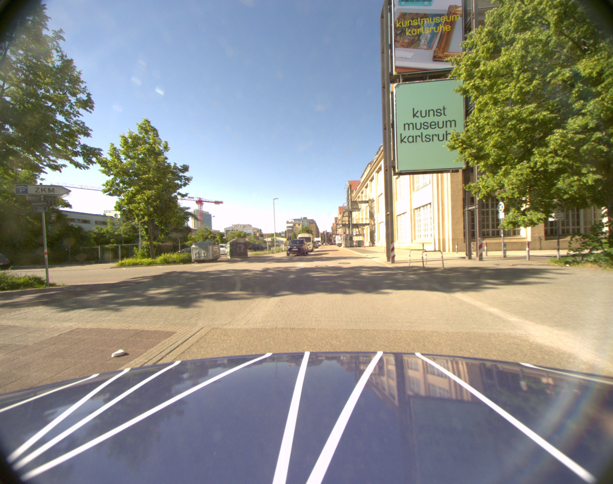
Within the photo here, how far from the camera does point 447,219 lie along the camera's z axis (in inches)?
715

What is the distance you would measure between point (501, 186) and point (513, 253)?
12.8 meters

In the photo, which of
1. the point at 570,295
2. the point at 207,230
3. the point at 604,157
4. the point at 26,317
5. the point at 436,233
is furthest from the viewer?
the point at 207,230

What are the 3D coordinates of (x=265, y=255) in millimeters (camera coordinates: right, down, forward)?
(-4462, 1189, 22795)

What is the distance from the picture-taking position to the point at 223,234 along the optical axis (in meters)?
70.3

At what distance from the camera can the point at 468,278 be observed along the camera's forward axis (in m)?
8.32

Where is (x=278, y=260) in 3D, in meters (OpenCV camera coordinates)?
(-2.34, 1.27, 17.52)

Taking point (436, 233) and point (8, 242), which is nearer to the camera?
point (436, 233)

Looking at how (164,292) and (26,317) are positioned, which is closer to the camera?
(26,317)

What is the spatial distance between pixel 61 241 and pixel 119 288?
105 ft

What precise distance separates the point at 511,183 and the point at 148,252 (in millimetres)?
25189

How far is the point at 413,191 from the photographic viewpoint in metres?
24.4

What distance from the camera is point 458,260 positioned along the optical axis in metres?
13.6

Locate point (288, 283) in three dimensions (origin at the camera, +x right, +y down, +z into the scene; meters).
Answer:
(-0.74, 1.48, 8.31)

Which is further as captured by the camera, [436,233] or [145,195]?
[436,233]

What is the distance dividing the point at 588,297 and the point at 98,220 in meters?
78.3

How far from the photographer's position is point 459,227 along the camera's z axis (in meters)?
17.8

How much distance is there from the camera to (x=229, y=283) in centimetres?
818

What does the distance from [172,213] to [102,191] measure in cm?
438

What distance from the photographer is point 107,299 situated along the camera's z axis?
6.15m

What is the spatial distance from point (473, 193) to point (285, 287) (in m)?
8.80

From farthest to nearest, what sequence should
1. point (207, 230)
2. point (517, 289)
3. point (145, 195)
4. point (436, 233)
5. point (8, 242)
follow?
point (207, 230), point (8, 242), point (436, 233), point (145, 195), point (517, 289)

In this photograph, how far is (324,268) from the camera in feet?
40.2
